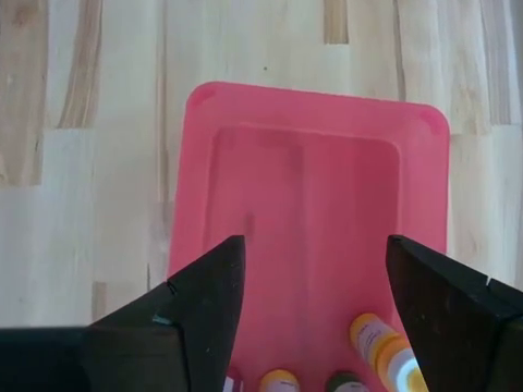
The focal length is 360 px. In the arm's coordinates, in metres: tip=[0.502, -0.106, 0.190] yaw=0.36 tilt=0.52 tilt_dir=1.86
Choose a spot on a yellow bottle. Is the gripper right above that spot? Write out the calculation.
Yellow bottle: pixel (382, 347)
Going straight down, the gripper lands at: (293, 254)
Offset right in the image ≈ 0.056 m
Offset up in the image ≈ -0.059 m
Image right, in the arm's axes = (cos(yaw), sin(yaw)) = (cos(0.36), sin(0.36)) = (0.936, 0.352)
Image up, in the arm's axes = (-sin(yaw), cos(yaw)) = (-0.352, 0.936)
Move = offset right × image right + offset up × image up = 0.056 × (0.936, 0.352) + (-0.059) × (-0.352, 0.936) = (0.073, -0.036) m
Target = tip + move = (0.502, -0.106) + (0.073, -0.036) = (0.575, -0.142) m
Length of the move = √(0.073² + (-0.036)²) = 0.081 m
Lined up (within 0.02 m)? 0.081 ≥ 0.02, so no
